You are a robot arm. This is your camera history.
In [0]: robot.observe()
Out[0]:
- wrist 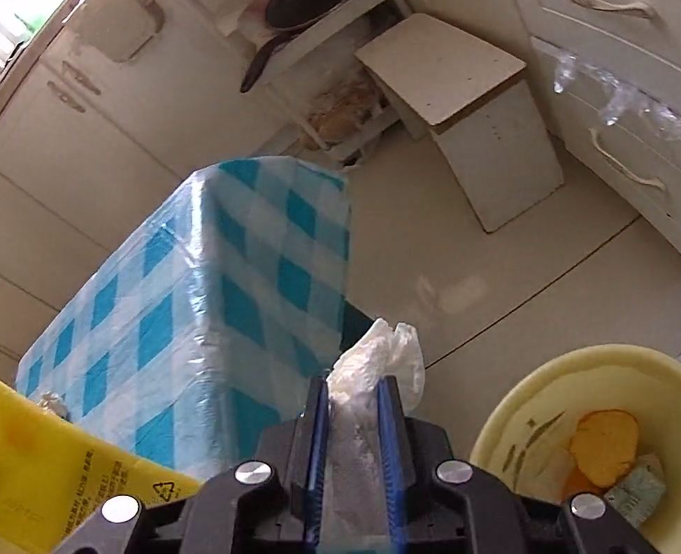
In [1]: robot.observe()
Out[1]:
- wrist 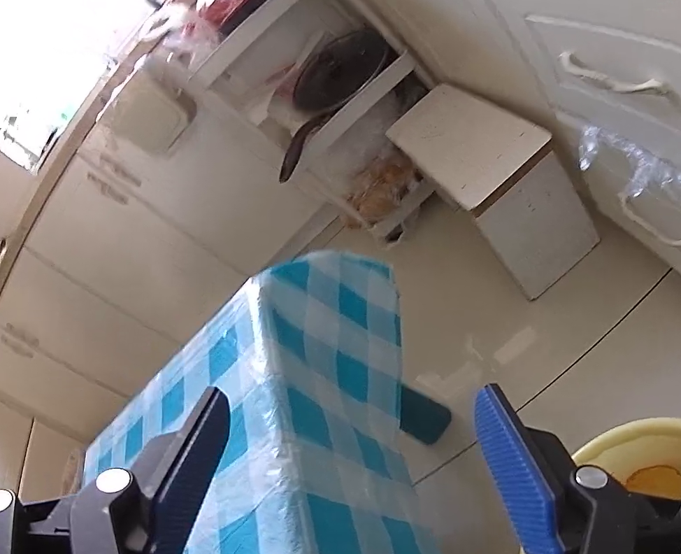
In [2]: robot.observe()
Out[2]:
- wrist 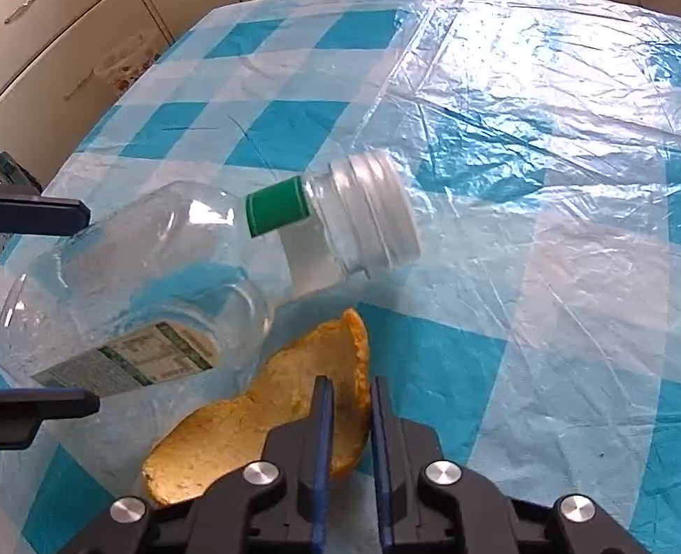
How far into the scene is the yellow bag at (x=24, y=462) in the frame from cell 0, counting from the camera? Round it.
Roughly 11 centimeters.
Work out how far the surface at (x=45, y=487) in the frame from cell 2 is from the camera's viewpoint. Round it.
Roughly 15 centimeters.
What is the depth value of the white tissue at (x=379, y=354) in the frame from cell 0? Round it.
Roughly 13 centimeters.
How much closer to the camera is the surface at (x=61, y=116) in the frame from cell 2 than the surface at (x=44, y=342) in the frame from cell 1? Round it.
22 centimeters.
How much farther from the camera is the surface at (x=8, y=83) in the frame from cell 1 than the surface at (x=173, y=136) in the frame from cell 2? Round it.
97 centimeters.
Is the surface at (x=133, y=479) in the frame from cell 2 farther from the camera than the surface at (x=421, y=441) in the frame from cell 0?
Yes.
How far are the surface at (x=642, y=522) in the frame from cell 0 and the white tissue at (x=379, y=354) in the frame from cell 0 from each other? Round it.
Roughly 44 centimeters.
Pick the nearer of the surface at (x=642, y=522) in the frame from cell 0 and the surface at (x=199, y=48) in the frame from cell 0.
The surface at (x=642, y=522) in the frame from cell 0.
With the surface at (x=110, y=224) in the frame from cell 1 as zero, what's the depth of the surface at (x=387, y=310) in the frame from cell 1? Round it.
Roughly -45 centimeters.
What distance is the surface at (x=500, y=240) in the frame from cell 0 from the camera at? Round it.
Roughly 69 centimeters.
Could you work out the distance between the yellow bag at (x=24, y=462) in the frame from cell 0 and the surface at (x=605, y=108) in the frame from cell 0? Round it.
Roughly 53 centimeters.
